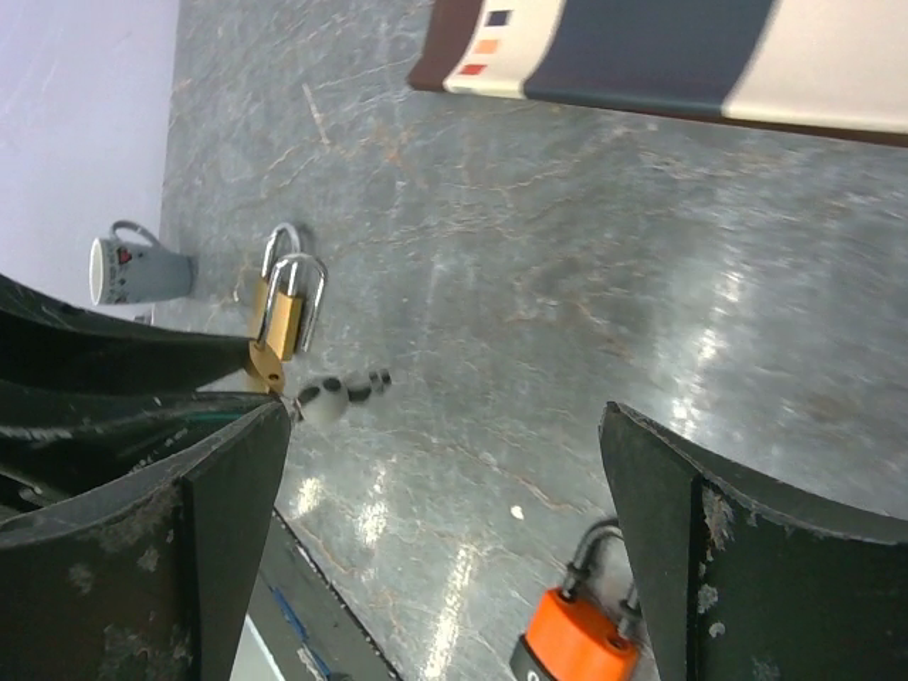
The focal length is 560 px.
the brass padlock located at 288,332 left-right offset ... 12 centimetres to the left
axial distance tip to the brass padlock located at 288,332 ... 19 centimetres
